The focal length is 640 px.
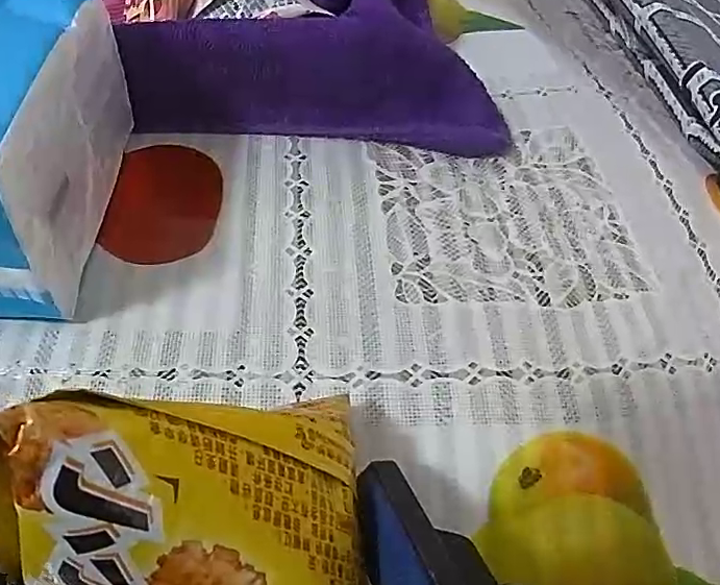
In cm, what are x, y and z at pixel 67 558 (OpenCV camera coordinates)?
(-3.8, 3.7, 7.6)

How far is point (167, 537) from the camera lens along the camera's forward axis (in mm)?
81

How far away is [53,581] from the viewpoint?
0.246ft

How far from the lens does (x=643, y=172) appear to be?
0.21 m

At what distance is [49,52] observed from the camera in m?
0.13

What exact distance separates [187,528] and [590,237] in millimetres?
146

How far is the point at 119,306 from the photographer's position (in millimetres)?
153

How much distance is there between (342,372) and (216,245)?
5.2 cm

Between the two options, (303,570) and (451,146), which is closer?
(303,570)

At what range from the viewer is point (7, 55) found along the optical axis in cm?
12.6

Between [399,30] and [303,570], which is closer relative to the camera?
[303,570]

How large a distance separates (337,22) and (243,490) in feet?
0.49

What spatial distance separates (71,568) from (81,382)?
6.9 cm

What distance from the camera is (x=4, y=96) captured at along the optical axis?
0.12 meters

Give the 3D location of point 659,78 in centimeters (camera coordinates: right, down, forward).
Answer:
(13.3, -8.8, 24.3)

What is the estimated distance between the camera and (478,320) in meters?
0.16

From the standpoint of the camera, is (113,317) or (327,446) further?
(113,317)

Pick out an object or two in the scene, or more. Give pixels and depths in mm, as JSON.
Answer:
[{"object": "puffed yellow snack packet", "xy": [210, 561], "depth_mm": 83}, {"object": "fruit-print tablecloth", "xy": [388, 279], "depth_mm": 167}]
